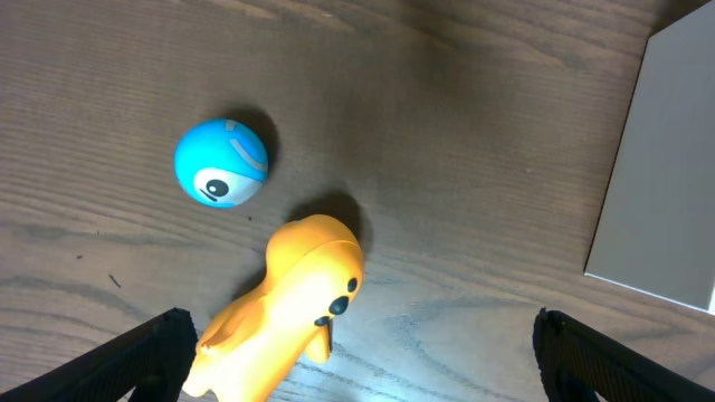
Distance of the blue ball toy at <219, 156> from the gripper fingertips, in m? It measures 0.162 m.
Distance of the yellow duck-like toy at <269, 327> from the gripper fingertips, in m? It measures 0.132 m.
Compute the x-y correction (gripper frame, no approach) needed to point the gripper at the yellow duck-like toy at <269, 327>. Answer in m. The gripper should go 0.052 m to the left and 0.086 m down.
